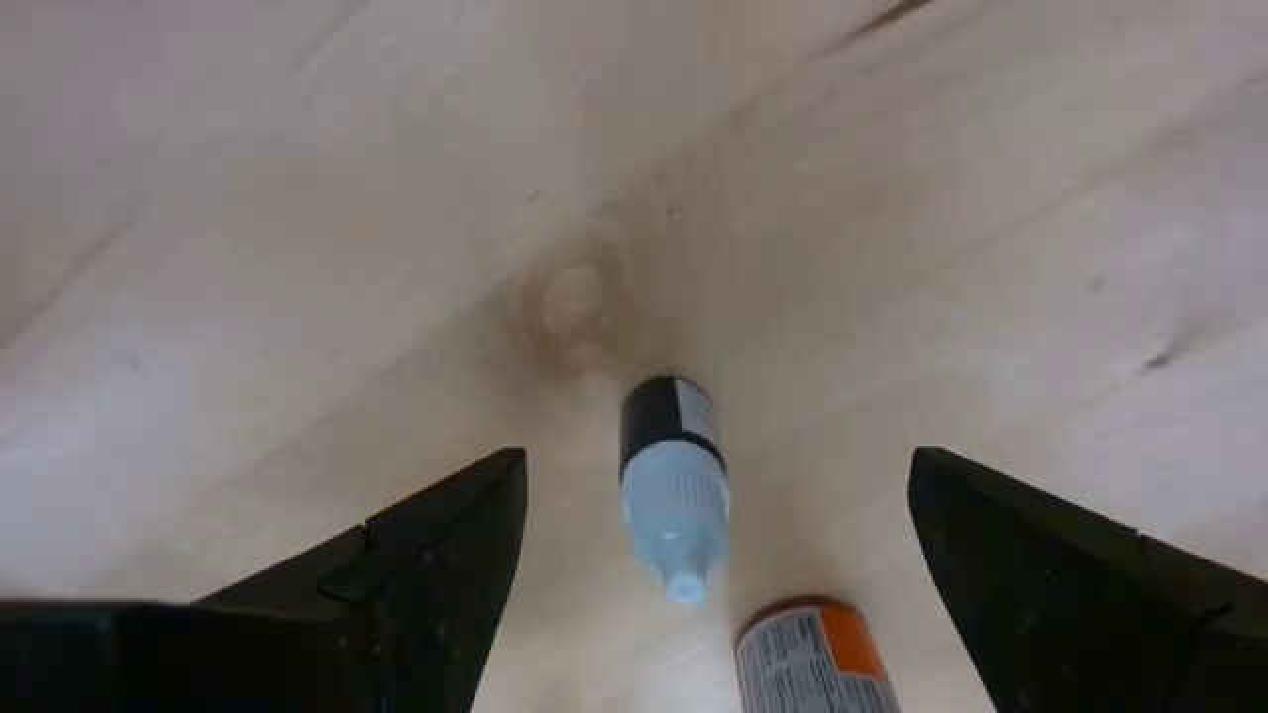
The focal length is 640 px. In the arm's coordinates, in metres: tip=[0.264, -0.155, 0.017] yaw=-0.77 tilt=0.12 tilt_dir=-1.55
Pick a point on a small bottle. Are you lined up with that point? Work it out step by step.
Small bottle: at (676, 496)
Going straight down, the gripper lands at: (698, 474)
Error right in the picture: about -0.004 m
Error up in the picture: about 0.001 m
Picture right, in the arm's axes = (cos(yaw), sin(yaw)) = (cos(-0.77), sin(-0.77)) = (0.718, -0.696)
Picture up, in the arm's axes = (-sin(yaw), cos(yaw)) = (0.696, 0.718)
Move = error right * picture right + error up * picture up = -0.004 * (0.718, -0.696) + 0.001 * (0.696, 0.718) = (-0.002, 0.004) m
Target = tip + move = (0.264, -0.155) + (-0.002, 0.004) = (0.262, -0.151) m
Distance to move = sqrt((-0.002)^2 + 0.004^2) = 0.004 m
Lined up (within 0.02 m)? 0.004 < 0.02, so yes
